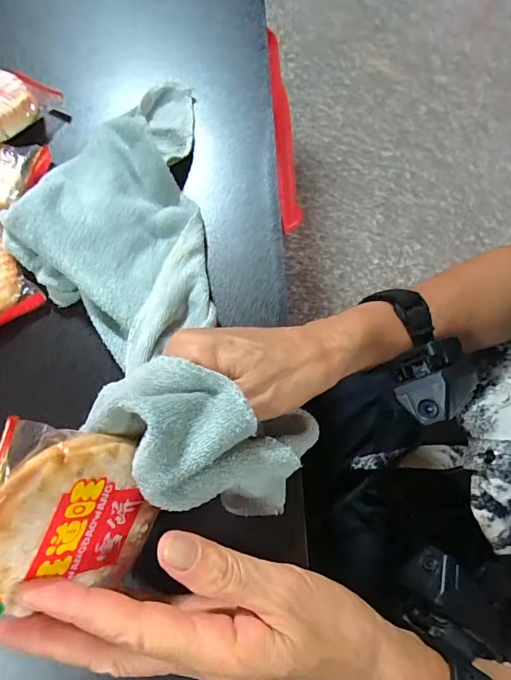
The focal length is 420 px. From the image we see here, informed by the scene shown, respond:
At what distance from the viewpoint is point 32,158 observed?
33.1cm

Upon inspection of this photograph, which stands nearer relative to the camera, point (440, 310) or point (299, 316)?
point (440, 310)

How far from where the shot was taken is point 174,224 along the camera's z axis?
0.31 metres

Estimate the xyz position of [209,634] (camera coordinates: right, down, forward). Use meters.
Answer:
(-0.019, 0.124, 0.165)

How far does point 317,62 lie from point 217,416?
1536mm

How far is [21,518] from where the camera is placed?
0.15 m

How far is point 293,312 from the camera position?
3.651ft

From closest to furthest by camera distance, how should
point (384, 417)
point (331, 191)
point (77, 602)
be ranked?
point (77, 602)
point (384, 417)
point (331, 191)

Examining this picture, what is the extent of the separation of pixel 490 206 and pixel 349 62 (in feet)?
2.21

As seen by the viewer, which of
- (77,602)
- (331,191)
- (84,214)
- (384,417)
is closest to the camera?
(77,602)

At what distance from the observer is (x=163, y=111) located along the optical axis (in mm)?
353

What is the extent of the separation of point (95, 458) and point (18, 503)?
3.1 centimetres

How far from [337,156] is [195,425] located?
1.29 meters

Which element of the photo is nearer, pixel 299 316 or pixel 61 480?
pixel 61 480

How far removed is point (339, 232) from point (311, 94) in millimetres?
496

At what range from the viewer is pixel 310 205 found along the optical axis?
1.24 meters

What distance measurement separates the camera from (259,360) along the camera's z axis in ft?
0.68

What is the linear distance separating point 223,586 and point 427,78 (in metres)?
1.65

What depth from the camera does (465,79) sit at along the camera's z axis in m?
1.39

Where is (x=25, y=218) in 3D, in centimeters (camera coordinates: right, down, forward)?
(-14.6, -7.5, 27.5)

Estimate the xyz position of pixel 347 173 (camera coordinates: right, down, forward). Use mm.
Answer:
(269, -482, 1282)

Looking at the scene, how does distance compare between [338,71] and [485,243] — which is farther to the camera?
[338,71]

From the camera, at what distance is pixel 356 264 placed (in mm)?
1168
